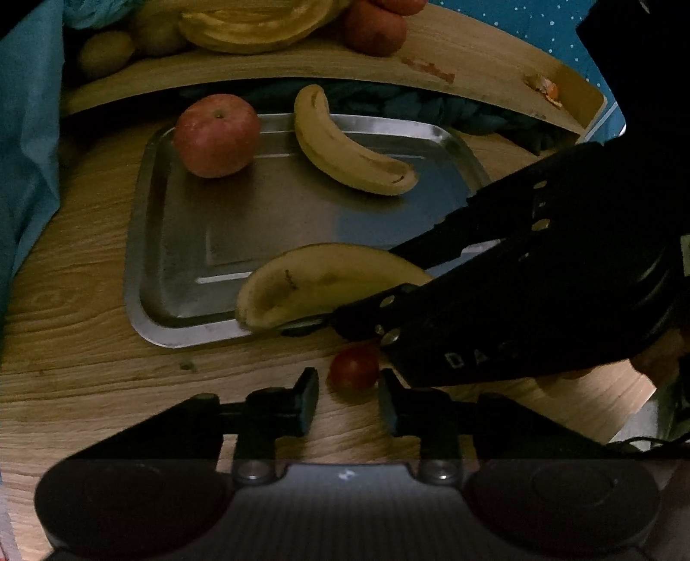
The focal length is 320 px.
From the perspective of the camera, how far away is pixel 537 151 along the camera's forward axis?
0.361 meters

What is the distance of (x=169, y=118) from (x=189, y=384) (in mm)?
271

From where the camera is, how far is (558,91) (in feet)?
1.145

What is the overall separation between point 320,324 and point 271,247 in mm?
65

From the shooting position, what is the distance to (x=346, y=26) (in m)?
0.232

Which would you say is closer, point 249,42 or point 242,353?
point 242,353

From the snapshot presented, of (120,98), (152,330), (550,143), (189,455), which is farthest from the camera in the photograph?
(550,143)

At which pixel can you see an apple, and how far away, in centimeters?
(216,134), 17.5 centimeters

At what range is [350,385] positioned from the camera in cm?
15.6

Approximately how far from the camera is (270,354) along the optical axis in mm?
171

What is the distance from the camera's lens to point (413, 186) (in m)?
0.240

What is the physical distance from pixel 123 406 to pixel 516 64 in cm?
59.5

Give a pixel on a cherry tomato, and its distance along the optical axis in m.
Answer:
(354, 368), 0.156 m

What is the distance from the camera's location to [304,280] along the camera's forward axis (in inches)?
5.70

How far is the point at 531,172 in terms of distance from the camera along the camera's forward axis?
0.125m

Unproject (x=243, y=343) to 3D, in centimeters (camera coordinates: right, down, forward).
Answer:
(-5.8, 2.4, 17.1)

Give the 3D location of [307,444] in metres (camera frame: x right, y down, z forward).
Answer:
(-0.020, 0.074, 0.152)

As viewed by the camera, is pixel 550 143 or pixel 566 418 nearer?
pixel 566 418

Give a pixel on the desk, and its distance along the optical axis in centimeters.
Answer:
(78, 345), 14.4 centimeters

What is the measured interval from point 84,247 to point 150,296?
8.5 cm
